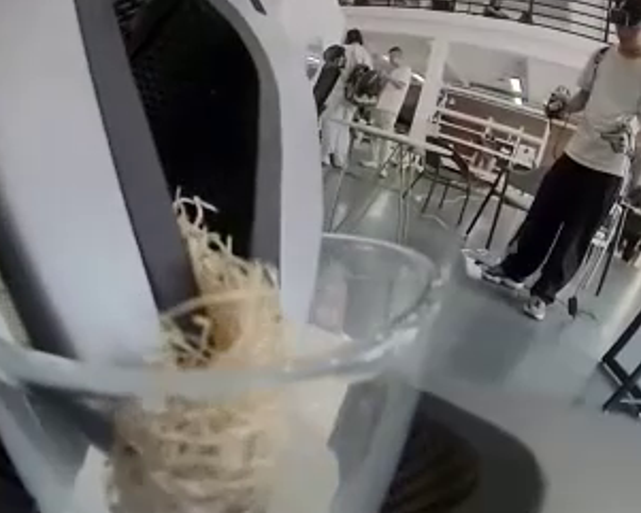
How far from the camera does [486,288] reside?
1.952m

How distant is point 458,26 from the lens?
15.202 ft

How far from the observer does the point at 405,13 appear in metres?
4.935

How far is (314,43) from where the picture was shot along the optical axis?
11.955 feet

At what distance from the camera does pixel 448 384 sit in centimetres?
114.0

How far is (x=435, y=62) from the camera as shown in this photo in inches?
198.52

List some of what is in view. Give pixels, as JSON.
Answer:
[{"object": "clear glass cup", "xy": [380, 348]}]

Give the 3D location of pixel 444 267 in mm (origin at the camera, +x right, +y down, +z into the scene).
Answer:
(740, 74, 2015)

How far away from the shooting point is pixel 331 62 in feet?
7.026

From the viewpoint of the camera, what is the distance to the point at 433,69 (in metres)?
5.101
